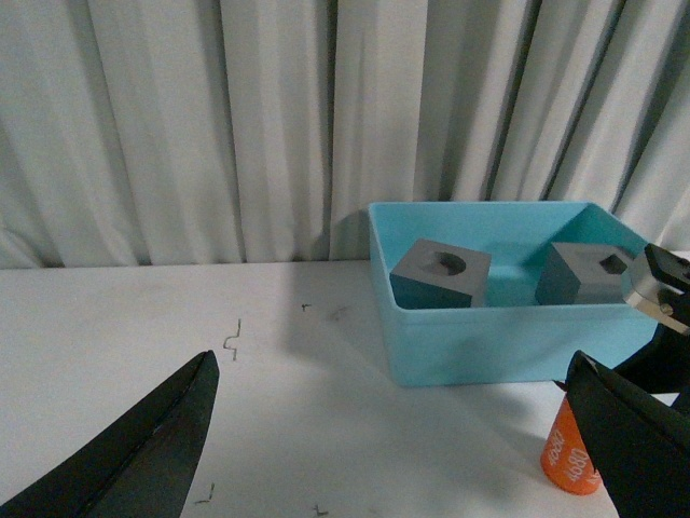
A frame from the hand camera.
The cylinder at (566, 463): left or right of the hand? Right
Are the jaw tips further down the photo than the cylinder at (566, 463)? No
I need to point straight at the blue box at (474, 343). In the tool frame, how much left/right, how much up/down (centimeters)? 11 cm right, 19 cm down
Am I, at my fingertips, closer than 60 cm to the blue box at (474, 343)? Yes
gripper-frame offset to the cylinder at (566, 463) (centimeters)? 16 cm right, 22 cm down, 13 cm forward
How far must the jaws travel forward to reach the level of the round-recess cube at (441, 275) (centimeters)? 31 cm
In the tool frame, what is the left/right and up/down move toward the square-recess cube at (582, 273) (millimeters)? 248 mm right, 169 mm down
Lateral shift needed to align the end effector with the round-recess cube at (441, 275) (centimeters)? 9 cm right
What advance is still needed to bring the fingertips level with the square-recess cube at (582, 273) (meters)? 0.32 m
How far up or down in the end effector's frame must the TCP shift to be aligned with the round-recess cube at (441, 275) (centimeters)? 17 cm down
